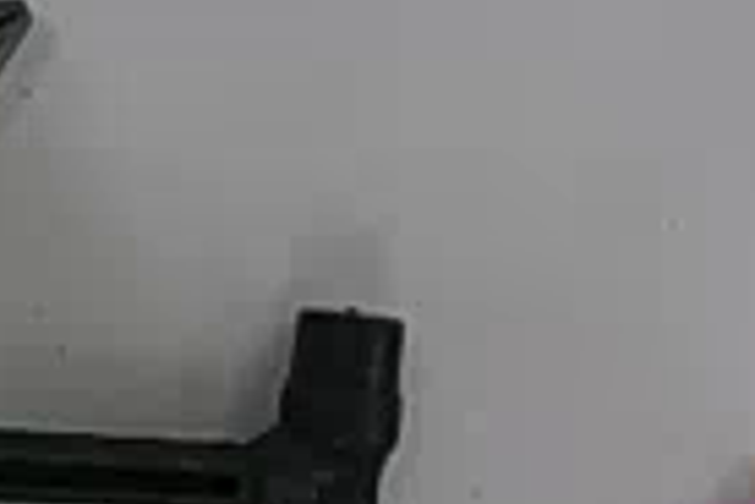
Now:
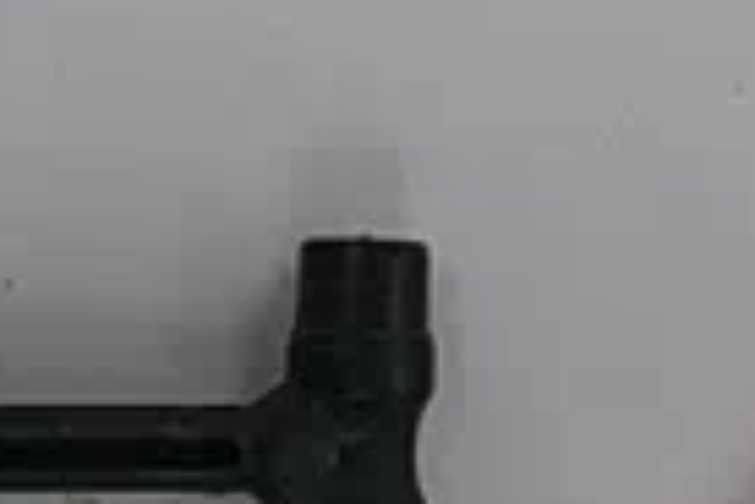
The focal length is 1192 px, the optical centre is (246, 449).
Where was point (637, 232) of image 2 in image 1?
[581, 339]
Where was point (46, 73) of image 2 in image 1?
[108, 176]
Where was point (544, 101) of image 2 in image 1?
[514, 227]
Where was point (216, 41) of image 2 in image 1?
[251, 159]
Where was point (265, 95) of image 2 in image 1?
[288, 207]
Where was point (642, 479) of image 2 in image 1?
out of view
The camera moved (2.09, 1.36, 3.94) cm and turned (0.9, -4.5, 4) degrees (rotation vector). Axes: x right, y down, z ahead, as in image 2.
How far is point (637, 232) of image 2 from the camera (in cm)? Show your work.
Match in image 1: (581, 339)
Lens distortion: small
With the camera's turn undone = (581, 339) rotated by (-0.9, 4.5, -4) degrees = (676, 328)
Shift in y = 328 - 232 = 96 px
Pixels from centre = 328 - 449 = -121 px
Depth = (focal length × move down - pixels from centre × move ahead) / shift = (1192 × 1.36 - (-121) × 3.94) / 96 = (1621.12 - (-476.74)) / 96 = 2097.86 / 96 = 21.9 cm
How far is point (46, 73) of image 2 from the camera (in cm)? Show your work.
Match in image 1: (108, 176)
Lens distortion: small
With the camera's turn undone = (108, 176) rotated by (-0.9, 4.5, -4) degrees = (185, 204)
Shift in x = 185 - 46 = 139 px
Pixels from centre = 185 - 246 = -61 px
Depth = (focal length × move right - pixels from centre × move ahead) / shift = (1192 × 2.09 - (-61) × 3.94) / 139 = (2491.28 - (-240.34)) / 139 = 2731.62 / 139 = 19.7 cm
